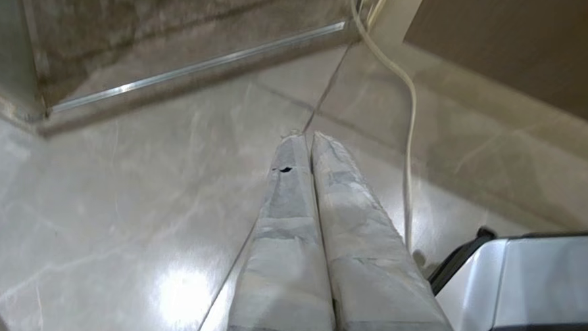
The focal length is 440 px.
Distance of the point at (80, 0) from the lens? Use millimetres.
Close to 774 mm.
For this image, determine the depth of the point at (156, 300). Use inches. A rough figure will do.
Maybe 26 in.
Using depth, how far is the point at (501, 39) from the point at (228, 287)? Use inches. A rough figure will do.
Around 20 in, point to point.
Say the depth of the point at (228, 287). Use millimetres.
I'd say 678 mm.
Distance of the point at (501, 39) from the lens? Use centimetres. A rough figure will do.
Approximately 50 cm.
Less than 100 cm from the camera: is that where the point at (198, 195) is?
Yes
